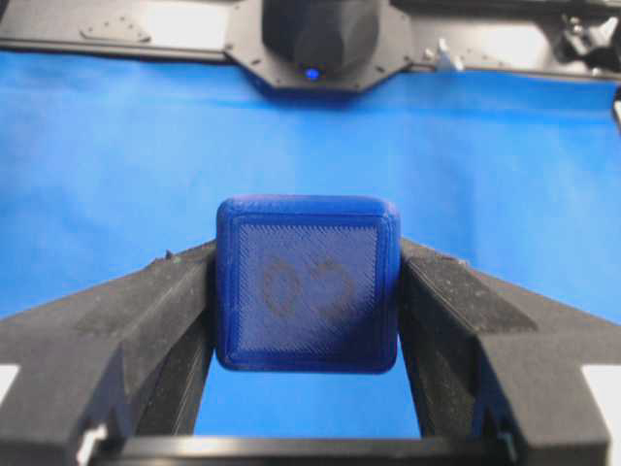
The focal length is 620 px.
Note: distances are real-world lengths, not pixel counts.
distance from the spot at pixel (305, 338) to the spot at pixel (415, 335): 2.6 cm.
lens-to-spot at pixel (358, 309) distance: 14.0 cm.
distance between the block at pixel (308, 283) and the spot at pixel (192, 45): 58.3 cm.
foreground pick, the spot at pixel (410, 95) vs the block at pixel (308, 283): The block at pixel (308, 283).
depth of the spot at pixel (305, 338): 14.1 cm.
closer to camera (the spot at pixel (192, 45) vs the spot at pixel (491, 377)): The spot at pixel (491, 377).
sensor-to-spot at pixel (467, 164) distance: 57.5 cm.
